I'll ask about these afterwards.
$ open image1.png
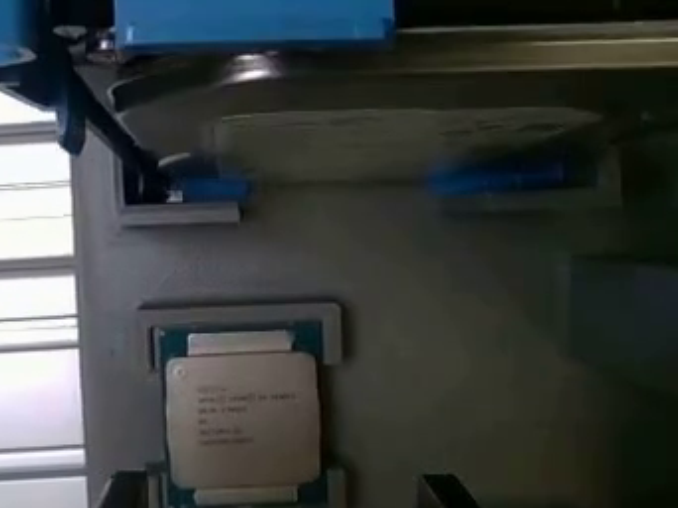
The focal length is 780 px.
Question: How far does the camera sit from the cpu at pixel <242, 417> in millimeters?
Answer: 212 millimeters

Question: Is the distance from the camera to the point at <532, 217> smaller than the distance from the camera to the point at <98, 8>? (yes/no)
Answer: no

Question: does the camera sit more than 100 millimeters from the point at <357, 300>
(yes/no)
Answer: yes

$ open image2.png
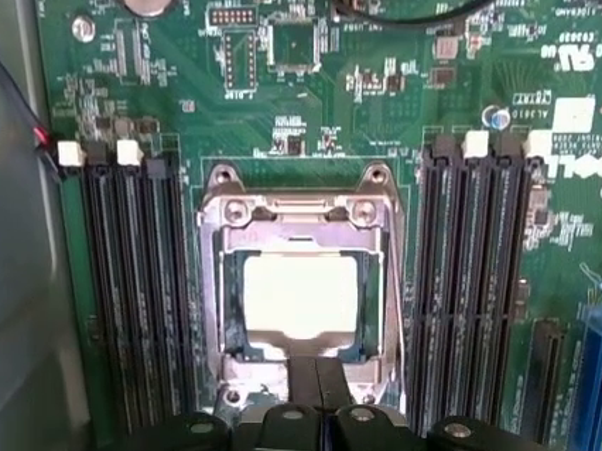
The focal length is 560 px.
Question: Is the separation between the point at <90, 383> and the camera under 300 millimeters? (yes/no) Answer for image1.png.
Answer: yes

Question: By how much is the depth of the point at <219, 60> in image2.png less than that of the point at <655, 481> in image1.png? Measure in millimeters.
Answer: 55 millimeters

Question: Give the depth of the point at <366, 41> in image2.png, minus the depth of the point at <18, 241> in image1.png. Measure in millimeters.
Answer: -32 millimeters

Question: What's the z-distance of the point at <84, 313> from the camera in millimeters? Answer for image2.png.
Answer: 223 millimeters

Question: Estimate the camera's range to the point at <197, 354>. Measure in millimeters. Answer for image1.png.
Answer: 211 millimeters

